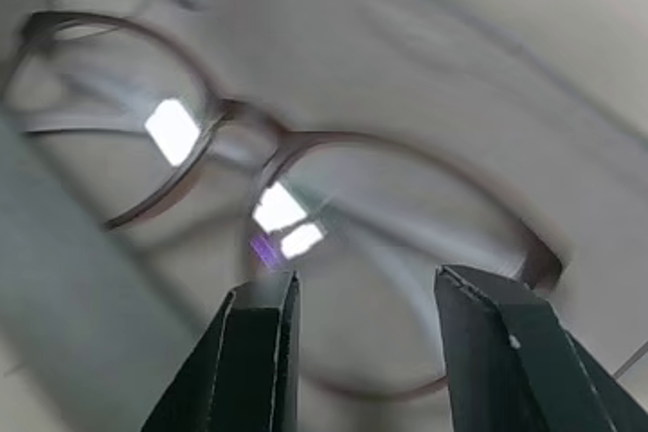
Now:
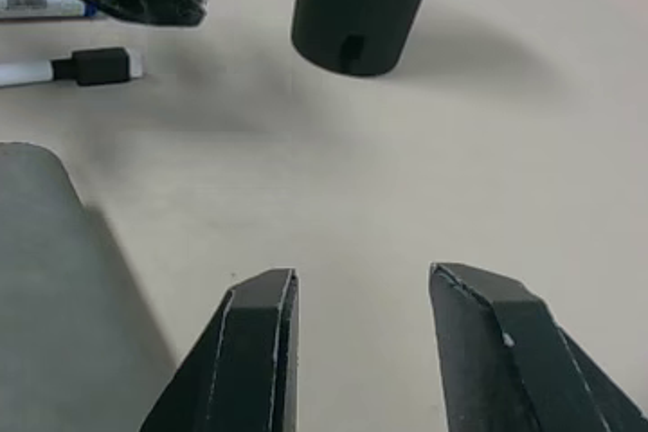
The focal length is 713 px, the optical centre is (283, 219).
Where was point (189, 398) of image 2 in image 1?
on the gripper
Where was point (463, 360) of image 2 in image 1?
on the gripper
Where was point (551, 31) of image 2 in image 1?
out of view
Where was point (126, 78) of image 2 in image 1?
out of view
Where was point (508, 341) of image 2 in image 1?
on the gripper
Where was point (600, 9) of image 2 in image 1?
out of view
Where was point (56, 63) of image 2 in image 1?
out of view
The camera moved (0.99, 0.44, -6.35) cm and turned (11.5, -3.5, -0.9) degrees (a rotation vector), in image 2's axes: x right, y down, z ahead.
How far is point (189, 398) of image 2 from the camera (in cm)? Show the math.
Same point in image 1: it moves with the camera, so can't triangulate
Estimated depth ≈ 7.0 cm
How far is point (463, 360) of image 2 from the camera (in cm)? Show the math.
Same point in image 1: it moves with the camera, so can't triangulate
Estimated depth ≈ 8.4 cm
